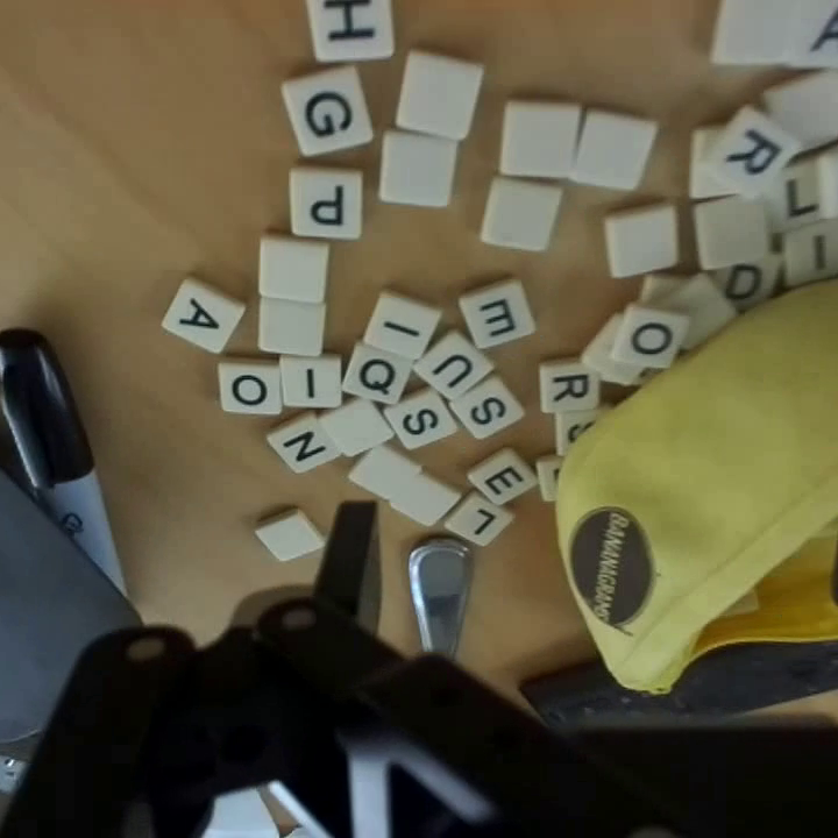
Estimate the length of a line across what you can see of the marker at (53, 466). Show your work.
True size ≈ 2.1 cm
Edges: (26, 476), (92, 453)
Apparent size = √((92 − 26)² + (476 − 453)²) = 70 px
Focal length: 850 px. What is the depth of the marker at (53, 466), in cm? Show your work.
Depth = focal length × true size / apparent size = 850 × 2.1 / 70 = 25.5 cm
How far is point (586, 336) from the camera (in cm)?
25.7
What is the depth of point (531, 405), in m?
0.273
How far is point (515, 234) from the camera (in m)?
0.232
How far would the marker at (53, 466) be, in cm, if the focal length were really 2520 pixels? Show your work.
Depth = focal length × true size / apparent size = 2520 × 2.1 / 70 = 75.6 cm
